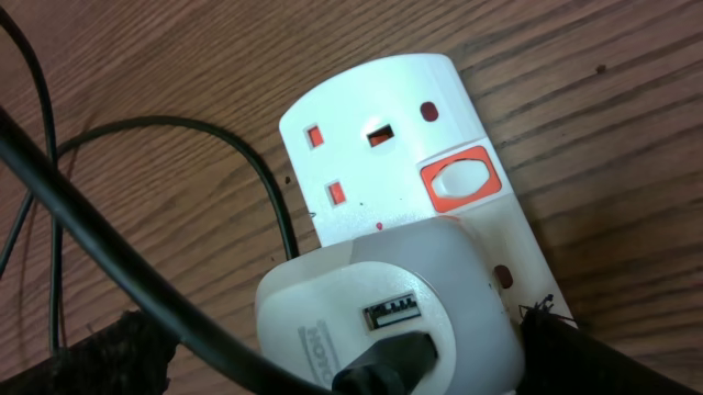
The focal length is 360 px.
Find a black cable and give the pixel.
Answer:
[99,236]

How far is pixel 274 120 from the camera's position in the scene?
166 millimetres

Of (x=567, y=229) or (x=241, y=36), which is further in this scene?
(x=241, y=36)

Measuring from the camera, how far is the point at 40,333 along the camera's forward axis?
23.9 cm

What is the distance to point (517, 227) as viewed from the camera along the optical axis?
0.345ft

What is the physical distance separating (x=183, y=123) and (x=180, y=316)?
0.529 ft

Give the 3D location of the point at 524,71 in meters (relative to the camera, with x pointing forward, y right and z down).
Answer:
(0.124, 0.062, -0.044)

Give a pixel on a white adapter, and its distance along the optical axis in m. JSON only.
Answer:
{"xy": [385, 307], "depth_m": 0.081}

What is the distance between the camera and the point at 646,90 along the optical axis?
111mm

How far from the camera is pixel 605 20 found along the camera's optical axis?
0.115m

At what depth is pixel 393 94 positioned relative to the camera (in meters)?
0.116

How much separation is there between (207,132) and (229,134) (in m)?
0.013

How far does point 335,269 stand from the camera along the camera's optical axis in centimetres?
8.7

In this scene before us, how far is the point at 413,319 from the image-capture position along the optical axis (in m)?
0.078

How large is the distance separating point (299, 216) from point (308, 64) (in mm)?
68

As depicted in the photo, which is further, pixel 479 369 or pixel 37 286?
pixel 37 286

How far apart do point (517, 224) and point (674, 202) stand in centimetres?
5.0

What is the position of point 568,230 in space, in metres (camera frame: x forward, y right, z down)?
(0.118, 0.074, 0.012)

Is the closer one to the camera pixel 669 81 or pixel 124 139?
pixel 669 81

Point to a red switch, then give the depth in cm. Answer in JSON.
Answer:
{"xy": [458, 182], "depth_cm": 10.9}
